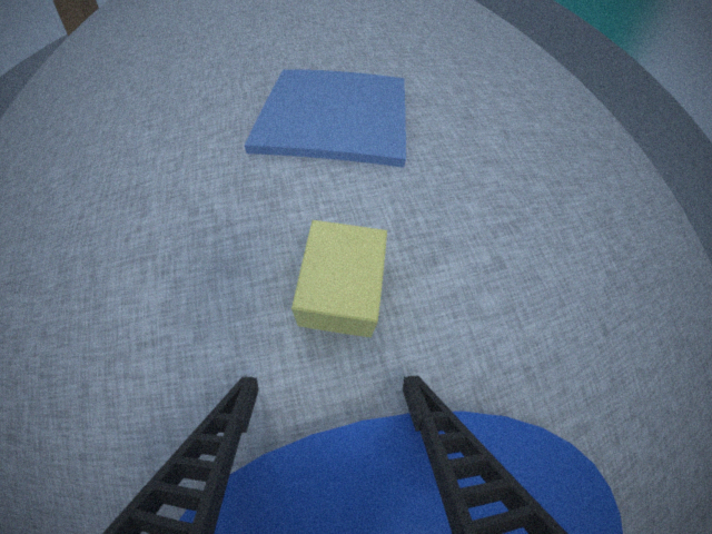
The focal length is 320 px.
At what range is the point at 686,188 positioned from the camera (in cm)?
125.5

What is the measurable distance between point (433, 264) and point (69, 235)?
0.798 ft

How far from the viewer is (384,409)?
0.134m

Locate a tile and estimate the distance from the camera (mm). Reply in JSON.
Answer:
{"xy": [333, 118], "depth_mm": 208}

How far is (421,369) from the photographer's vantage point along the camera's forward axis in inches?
5.63

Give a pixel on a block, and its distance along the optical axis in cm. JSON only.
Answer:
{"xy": [340, 278], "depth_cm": 13.3}

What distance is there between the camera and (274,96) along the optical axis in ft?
0.718

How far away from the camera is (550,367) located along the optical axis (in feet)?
0.477

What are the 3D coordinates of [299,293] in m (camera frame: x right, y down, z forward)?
(-0.023, 0.011, 0.129)

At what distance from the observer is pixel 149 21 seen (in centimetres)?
35.4

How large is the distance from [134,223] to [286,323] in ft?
0.402

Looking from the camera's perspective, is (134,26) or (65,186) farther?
(134,26)

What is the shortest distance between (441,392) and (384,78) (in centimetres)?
23.7

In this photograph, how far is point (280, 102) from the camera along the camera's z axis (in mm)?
215

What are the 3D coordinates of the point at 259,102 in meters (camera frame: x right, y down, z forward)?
(-0.075, -0.131, 0.226)

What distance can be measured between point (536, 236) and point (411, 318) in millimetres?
103

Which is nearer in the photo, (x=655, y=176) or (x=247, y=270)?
(x=247, y=270)

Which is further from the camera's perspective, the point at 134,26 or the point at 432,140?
the point at 134,26

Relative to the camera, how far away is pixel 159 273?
0.512 feet
